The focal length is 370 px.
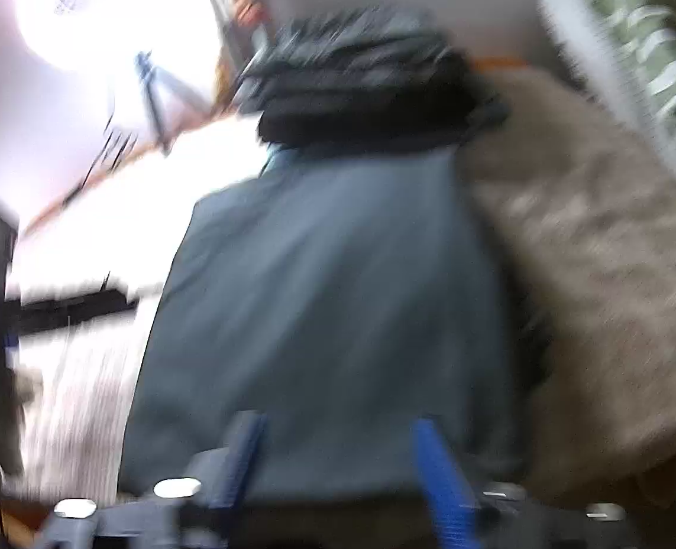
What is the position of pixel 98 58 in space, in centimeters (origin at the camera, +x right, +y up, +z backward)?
(-40.0, 38.9, -44.7)

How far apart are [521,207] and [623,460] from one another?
0.672ft

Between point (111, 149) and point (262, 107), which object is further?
point (111, 149)

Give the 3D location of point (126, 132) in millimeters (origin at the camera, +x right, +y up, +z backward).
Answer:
(-394, 283, -578)

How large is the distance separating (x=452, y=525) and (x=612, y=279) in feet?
0.738

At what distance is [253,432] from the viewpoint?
96 millimetres

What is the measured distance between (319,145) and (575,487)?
1.157ft

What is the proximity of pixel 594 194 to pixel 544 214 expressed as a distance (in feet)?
0.218

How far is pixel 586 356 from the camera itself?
0.175 metres

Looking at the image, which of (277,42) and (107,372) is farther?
(277,42)

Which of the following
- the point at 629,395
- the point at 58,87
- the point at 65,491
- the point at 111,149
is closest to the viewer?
the point at 629,395

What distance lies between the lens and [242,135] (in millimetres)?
478

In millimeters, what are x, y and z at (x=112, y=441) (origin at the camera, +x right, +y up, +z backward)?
(-176, -124, -223)

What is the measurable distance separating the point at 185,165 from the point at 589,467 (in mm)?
552

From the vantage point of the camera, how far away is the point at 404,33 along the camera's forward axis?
0.303 meters

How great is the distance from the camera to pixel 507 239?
25.3cm

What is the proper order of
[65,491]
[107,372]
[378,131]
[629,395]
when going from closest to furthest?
[629,395] < [65,491] < [107,372] < [378,131]

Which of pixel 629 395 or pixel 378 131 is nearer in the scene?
pixel 629 395

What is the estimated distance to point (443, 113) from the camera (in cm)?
32.9

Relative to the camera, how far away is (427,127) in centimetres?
34.0

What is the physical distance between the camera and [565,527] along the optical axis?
5.2 centimetres

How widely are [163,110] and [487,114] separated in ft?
1.799

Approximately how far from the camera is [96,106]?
516 mm
